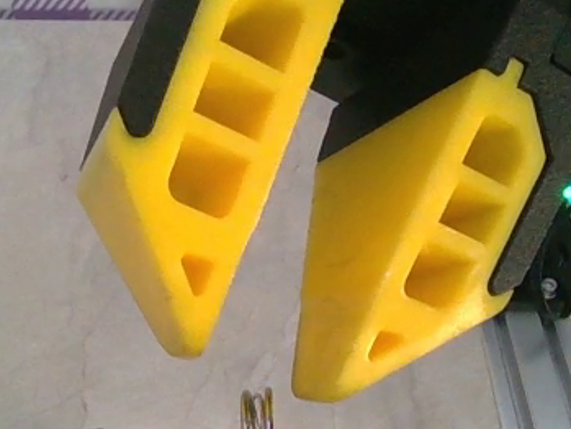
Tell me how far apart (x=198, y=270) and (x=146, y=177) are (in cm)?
1.6

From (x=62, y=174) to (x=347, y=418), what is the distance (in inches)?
11.57

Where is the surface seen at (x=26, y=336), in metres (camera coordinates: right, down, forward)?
(-0.162, 0.076, 0.394)

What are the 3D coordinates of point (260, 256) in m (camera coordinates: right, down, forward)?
(-0.017, 0.029, 0.444)

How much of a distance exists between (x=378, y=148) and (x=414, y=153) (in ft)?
0.048

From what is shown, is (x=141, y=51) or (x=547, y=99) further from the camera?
(x=547, y=99)

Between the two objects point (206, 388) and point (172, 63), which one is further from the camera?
point (206, 388)

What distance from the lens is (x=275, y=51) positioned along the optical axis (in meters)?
0.098

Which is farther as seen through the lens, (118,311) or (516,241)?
(118,311)

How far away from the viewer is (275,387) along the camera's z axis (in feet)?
1.221

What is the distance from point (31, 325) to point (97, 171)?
1.127 ft

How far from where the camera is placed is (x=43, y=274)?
43.1cm

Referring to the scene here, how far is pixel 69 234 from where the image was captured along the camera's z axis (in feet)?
1.497

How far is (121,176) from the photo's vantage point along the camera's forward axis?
0.089 meters

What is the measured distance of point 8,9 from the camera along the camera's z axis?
0.725 m

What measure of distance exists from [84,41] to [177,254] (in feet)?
2.006

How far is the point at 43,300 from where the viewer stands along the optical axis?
41.4 centimetres

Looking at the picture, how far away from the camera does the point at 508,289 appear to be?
0.112 metres

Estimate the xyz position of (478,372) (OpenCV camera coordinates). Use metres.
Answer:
(0.114, 0.094, 0.382)

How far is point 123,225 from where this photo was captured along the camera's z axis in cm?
9.3

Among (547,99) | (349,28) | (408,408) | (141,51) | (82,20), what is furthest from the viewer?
(82,20)

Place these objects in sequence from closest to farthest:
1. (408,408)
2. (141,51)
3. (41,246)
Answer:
(141,51) → (408,408) → (41,246)
